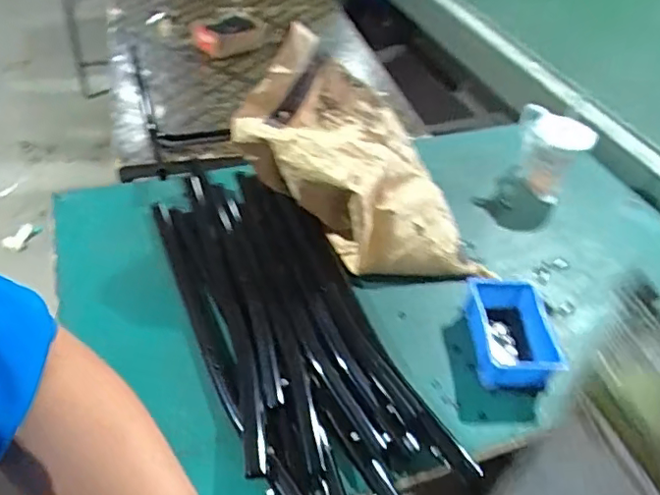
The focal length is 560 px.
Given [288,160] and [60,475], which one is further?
[288,160]

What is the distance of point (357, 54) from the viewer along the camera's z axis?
1.561 meters

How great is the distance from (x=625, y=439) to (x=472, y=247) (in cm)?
82.2

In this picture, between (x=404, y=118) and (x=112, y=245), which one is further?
(x=404, y=118)

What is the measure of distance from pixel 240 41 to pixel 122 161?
0.442 m

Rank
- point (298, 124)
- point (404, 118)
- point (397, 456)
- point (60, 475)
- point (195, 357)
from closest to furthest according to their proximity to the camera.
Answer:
point (60, 475)
point (397, 456)
point (195, 357)
point (298, 124)
point (404, 118)

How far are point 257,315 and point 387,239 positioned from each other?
0.226m

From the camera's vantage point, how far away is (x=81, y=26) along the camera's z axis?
8.347ft

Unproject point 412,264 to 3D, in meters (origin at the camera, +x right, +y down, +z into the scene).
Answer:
(0.124, 0.026, 0.842)

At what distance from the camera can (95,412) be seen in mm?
343

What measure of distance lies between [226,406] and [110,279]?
0.283 meters

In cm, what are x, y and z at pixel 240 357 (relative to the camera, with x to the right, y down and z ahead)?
(-11.3, 13.9, 70.3)

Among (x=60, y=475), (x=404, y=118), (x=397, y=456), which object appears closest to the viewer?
(x=60, y=475)

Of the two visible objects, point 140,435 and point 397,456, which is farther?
point 397,456

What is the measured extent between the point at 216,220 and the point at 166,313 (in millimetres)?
209

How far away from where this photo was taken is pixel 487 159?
3.631 feet

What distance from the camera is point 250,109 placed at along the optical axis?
2.521 ft

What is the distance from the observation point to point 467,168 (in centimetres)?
110.2

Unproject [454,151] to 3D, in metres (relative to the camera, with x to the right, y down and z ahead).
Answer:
(0.248, -0.191, 1.114)

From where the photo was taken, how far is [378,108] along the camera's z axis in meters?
0.853

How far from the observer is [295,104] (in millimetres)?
772

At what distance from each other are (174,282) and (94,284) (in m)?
0.129

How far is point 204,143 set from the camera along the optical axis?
3.437ft
